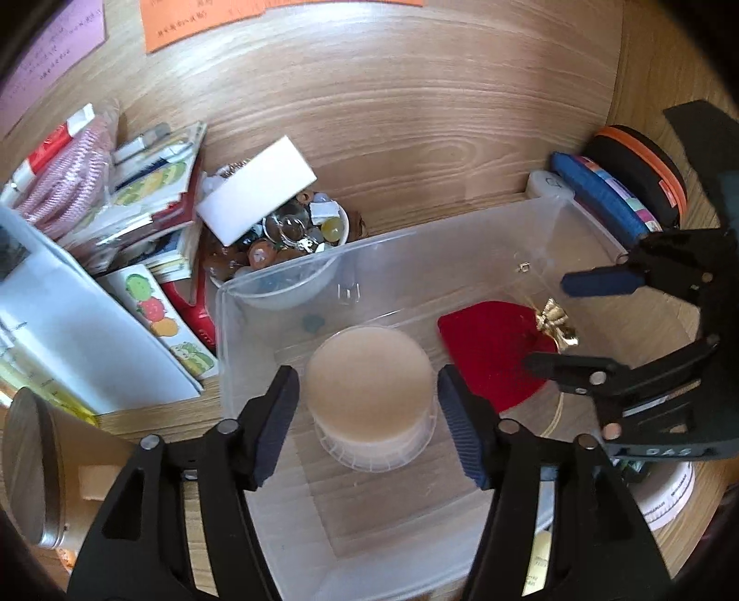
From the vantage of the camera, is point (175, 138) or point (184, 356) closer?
point (175, 138)

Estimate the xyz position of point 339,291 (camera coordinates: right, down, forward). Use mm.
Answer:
(-19, -5, 182)

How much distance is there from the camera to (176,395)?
0.551 ft

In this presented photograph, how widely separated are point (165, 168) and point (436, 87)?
0.714ft

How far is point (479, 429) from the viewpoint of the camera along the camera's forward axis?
0.243ft

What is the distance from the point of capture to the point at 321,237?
7.25 inches

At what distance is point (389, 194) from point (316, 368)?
0.203 meters

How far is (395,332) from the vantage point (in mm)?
122

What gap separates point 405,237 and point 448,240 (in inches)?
1.28

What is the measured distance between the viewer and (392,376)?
11.0cm

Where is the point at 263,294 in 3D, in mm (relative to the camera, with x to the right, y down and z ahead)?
(-61, -3, 157)

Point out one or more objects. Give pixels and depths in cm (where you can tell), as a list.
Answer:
- round tub (369, 393): 10.7 cm
- clear plastic bin (286, 277)
- wooden desk (415, 114): 20.8 cm
- white block (258, 188): 14.7 cm
- blue roll (601, 198): 22.5 cm

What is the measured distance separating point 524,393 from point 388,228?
19.8 centimetres

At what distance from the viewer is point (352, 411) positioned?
0.102m

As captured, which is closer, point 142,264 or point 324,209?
point 142,264

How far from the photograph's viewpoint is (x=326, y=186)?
0.774 feet

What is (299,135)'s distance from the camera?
19.3 centimetres

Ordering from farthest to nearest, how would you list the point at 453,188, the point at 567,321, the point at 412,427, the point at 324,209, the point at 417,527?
the point at 453,188 → the point at 324,209 → the point at 567,321 → the point at 417,527 → the point at 412,427
